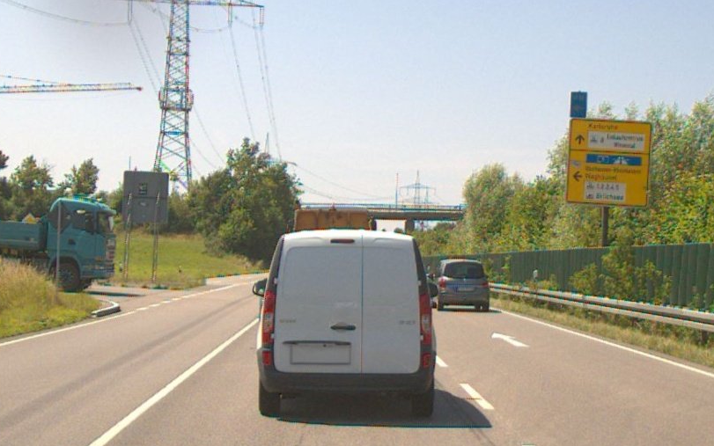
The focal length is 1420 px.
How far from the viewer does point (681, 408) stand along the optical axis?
50.0 feet

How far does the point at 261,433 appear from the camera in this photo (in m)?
12.5

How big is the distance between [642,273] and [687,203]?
884 cm

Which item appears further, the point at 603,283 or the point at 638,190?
the point at 638,190

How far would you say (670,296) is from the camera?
95.2ft

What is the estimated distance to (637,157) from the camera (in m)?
43.2

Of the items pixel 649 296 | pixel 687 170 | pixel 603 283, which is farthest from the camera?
pixel 687 170

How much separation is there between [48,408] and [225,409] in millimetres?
1823

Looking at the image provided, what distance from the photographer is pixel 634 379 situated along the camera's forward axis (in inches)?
754

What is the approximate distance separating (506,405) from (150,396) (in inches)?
156

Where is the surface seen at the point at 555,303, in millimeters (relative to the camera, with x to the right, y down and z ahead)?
(5960, 2302, 42486)

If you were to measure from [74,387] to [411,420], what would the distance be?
511 centimetres

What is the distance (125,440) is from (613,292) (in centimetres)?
2396

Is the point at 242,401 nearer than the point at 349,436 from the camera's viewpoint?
No

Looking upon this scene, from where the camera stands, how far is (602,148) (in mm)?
43381

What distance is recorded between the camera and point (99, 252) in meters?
53.6

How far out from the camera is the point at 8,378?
59.1ft

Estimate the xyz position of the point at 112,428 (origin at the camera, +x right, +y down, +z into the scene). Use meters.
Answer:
(-2.18, 1.76, 12.69)

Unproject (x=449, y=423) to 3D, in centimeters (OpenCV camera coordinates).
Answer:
(88, 182, 1350)

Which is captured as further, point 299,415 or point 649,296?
point 649,296

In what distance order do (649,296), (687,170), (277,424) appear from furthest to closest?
(687,170) → (649,296) → (277,424)

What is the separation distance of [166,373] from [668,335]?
510 inches

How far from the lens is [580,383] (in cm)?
1831
